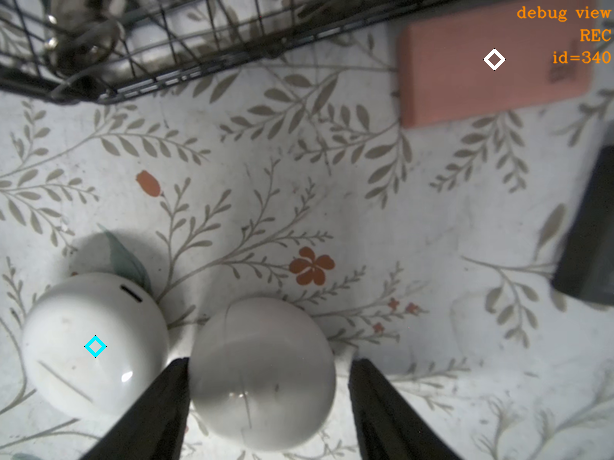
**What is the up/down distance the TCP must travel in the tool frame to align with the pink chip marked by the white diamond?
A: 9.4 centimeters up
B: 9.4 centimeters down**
A: 9.4 centimeters up

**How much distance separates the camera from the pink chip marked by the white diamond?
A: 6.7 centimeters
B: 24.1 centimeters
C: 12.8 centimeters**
A: 6.7 centimeters

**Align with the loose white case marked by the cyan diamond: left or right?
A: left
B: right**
A: left

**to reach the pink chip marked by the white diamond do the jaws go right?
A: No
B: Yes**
B: Yes

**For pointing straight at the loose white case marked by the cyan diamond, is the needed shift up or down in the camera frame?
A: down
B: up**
B: up

